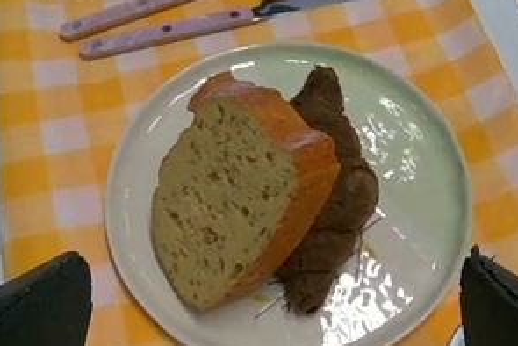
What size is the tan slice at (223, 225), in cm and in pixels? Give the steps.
Actual size ≈ 11.8 cm
Endpoints: (187, 302), (283, 98)
Size in pixels = √((283 − 187)² + (302 − 98)²) = 225 px
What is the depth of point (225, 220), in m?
0.334
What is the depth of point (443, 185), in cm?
40.6
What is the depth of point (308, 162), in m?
0.307
